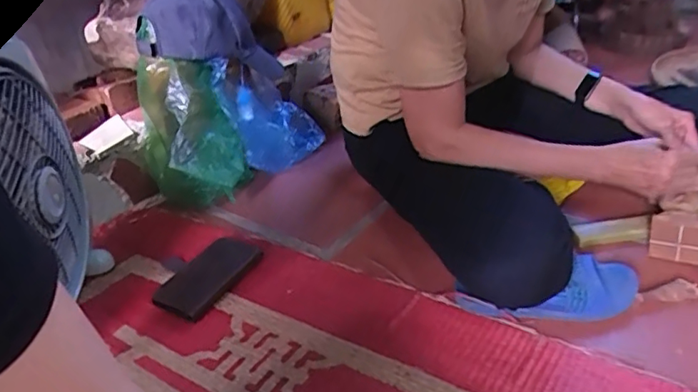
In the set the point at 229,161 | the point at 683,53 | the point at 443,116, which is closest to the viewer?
the point at 443,116

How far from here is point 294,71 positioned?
114.7cm

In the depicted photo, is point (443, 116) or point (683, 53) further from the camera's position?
point (683, 53)

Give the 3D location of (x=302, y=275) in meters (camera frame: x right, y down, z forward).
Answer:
(-0.066, 0.112, 0.784)

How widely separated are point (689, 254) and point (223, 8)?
73.4 centimetres

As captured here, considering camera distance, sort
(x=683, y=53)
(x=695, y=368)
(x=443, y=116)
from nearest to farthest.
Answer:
1. (x=695, y=368)
2. (x=443, y=116)
3. (x=683, y=53)

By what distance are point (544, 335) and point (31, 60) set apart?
0.704 metres

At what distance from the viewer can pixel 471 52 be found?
70.1 cm

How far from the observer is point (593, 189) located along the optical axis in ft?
2.645

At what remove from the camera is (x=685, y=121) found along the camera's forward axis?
0.775m

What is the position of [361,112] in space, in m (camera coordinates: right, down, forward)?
(0.019, -0.130, 0.862)

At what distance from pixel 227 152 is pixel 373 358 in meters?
0.420

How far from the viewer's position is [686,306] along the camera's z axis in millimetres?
676

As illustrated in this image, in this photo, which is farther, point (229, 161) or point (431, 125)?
point (229, 161)

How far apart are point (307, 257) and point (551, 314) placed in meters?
0.337

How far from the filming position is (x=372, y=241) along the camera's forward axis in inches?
32.18

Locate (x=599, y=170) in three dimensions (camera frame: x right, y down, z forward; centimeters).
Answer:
(33.5, -3.4, 74.2)

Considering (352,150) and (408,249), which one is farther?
(352,150)

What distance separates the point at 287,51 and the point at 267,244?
521 millimetres

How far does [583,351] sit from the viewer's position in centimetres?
63.0

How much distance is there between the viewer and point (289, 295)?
751 millimetres

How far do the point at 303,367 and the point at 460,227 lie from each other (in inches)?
10.48

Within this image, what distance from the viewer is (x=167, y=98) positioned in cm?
81.9
